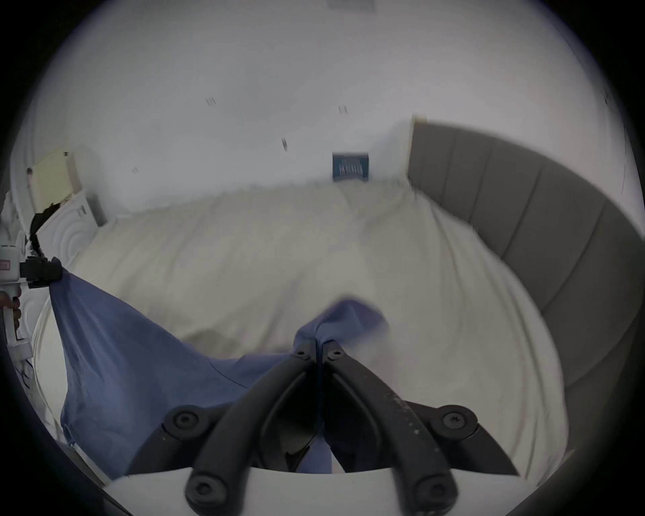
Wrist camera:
the spot at (200,159) observed depth - 758 mm.
the spot at (464,259) compared to the spot at (235,322), nearer - The spot at (235,322).
est. distance the spot at (200,159) to the spot at (281,328) - 963 mm.
camera range to the spot at (214,254) - 423 mm.
the spot at (170,287)–the spot at (371,193) distance - 705 mm.
straight-line distance the spot at (235,322) to the spot at (214,254) - 222 mm.
the spot at (281,328) z-depth - 273 mm.
